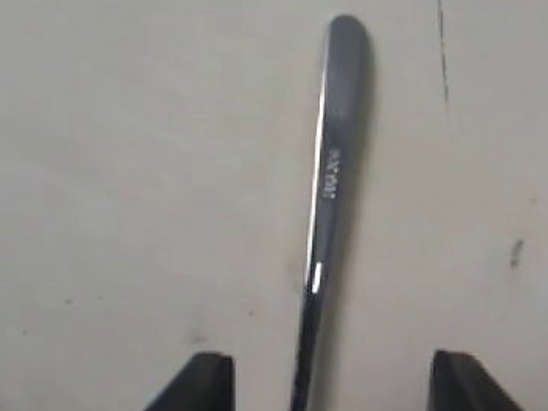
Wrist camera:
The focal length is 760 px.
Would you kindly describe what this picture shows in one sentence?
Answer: A shiny, slender metal handle with some small markings lies on a pale, slightly marked surface, with the dark tips of a gripper visible at the bottom edge.
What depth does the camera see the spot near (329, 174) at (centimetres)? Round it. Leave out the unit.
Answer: 19
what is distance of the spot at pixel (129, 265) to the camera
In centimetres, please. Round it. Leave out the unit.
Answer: 18
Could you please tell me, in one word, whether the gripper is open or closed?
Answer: Open
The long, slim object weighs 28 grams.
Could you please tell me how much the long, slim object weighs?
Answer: 28 grams
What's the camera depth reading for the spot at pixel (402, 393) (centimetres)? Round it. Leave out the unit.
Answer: 19
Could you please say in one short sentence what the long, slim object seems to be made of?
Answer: It seems to be made of polished metal.
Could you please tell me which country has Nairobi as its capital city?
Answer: Kenya
